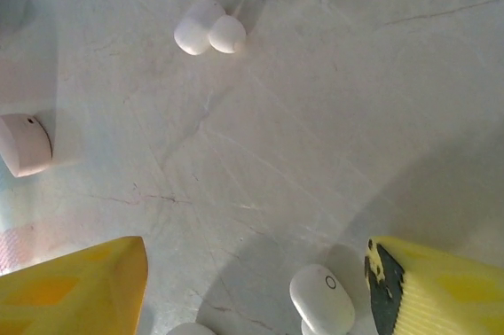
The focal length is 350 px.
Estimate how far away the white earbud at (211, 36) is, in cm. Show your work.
Real size ≈ 2.1 cm
Endpoints: (185, 13), (231, 53)
Size in pixels = √((231 − 185)² + (53 − 13)²) = 61 px
Depth = focal length × real size ÷ size in pixels = 350 × 2.1 ÷ 61 = 12.0 cm
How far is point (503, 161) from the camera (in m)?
0.077
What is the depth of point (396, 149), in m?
0.092
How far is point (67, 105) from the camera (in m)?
0.237
